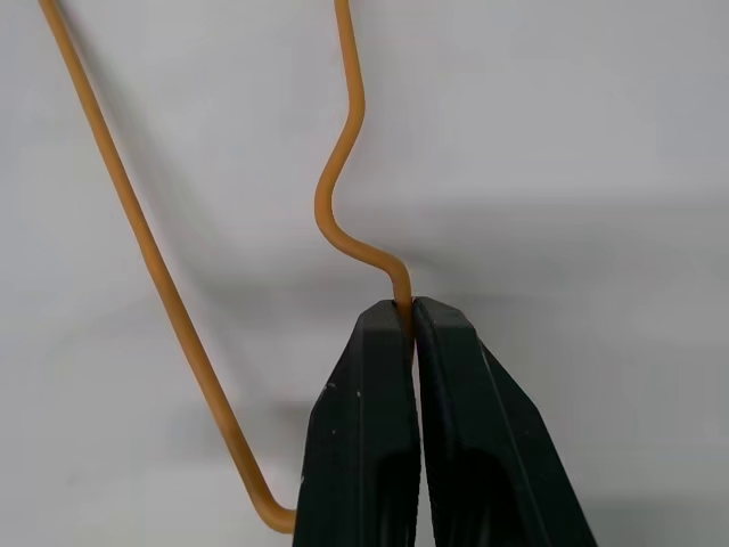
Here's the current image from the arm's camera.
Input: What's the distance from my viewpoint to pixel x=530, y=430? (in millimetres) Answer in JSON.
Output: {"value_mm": 64}
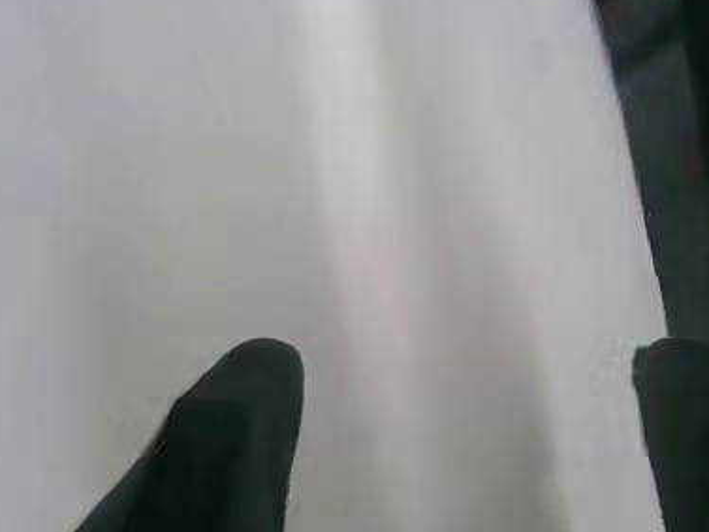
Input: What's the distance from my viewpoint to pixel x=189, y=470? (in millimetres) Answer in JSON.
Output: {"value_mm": 67}
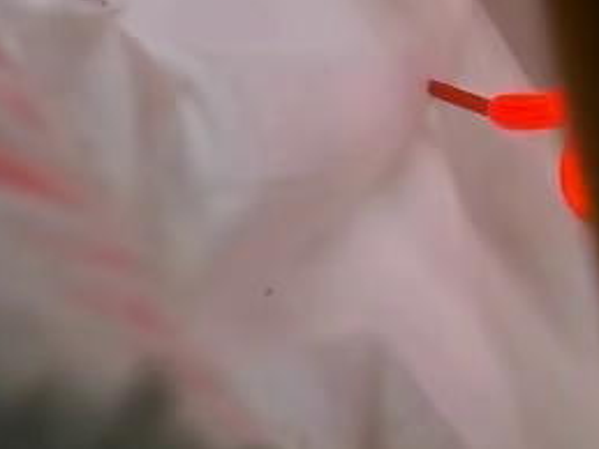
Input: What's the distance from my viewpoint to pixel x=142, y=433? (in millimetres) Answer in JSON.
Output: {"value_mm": 60}
